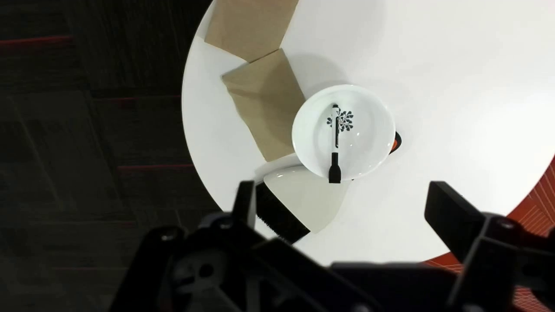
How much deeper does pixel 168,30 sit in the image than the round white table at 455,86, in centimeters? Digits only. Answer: 68.9
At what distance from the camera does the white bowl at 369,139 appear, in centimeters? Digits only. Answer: 49.3
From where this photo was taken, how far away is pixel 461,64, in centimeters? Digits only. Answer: 45.5
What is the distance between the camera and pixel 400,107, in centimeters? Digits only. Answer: 49.2
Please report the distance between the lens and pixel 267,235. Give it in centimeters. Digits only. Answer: 60.9
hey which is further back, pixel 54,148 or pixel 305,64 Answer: pixel 54,148
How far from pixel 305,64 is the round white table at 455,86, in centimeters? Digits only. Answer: 22.4
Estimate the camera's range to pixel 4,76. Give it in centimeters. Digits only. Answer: 129.7
